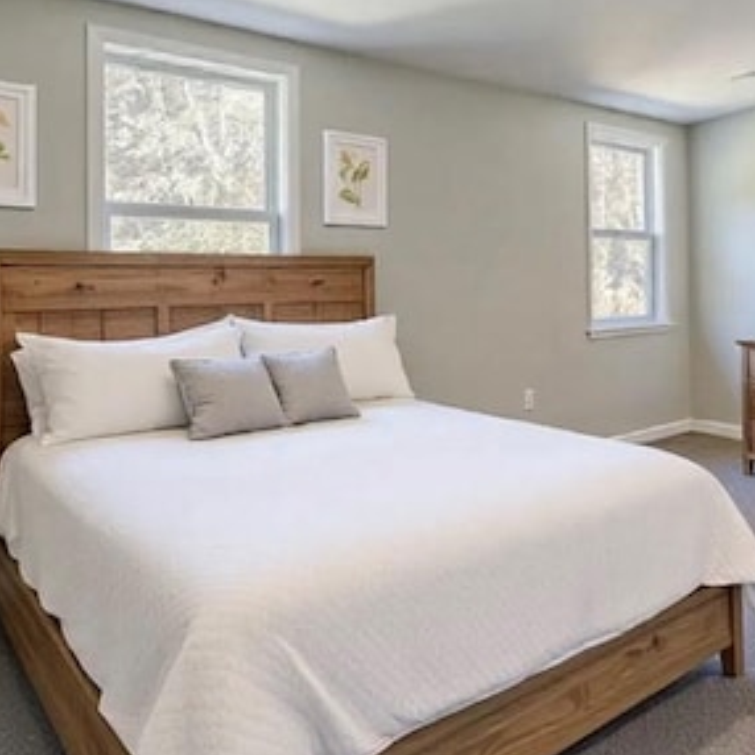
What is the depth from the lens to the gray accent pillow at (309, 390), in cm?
287.9
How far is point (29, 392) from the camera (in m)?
2.70
